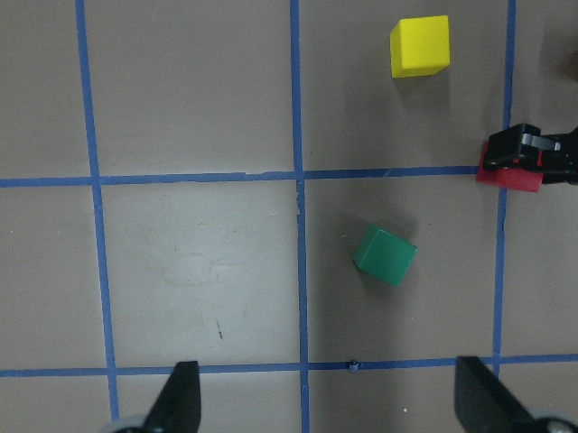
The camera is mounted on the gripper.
Prompt: Judging by the image, how wide do you think the green cube at pixel (384, 256) is (inches)? Round it. Number only.
Response: 2

Prompt: Guess how far the green cube at pixel (384, 256) is from the lens. (in inches) Round it. Number only.
Response: 18

